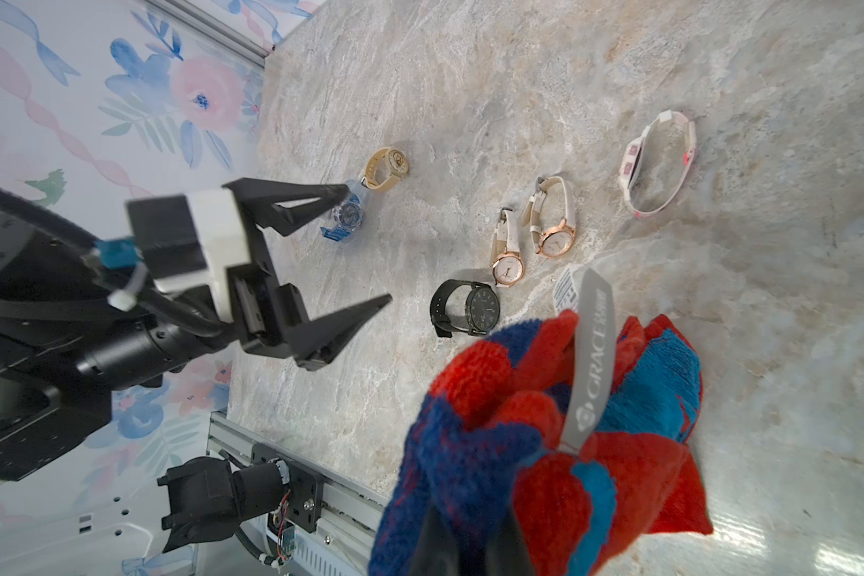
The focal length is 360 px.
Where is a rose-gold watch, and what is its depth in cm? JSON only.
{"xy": [553, 240], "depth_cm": 30.8}
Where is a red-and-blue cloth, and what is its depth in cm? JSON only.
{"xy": [481, 464], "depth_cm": 7.4}
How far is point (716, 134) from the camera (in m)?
0.26
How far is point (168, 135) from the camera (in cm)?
69.2
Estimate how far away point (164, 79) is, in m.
0.69
